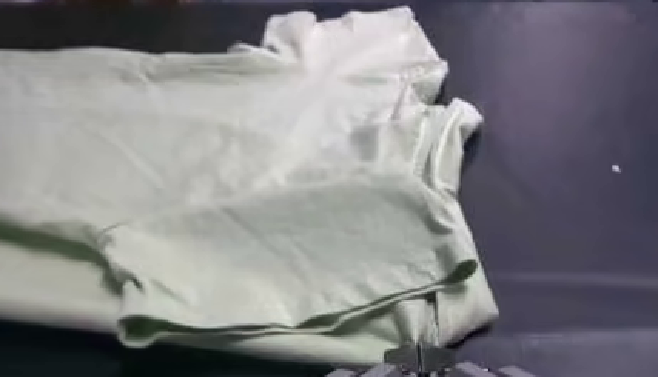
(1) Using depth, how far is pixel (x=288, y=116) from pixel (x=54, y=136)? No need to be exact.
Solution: Approx. 180 millimeters
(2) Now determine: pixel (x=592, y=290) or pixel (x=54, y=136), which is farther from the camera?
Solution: Pixel (x=54, y=136)
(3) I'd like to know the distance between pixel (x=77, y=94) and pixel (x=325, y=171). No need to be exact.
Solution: Approx. 270 millimeters
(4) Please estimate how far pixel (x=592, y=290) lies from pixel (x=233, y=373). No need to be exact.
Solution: Approx. 187 millimeters
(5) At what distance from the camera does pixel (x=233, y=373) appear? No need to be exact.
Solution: Approx. 244 millimeters
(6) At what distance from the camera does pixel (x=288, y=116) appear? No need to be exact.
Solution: Approx. 410 millimeters
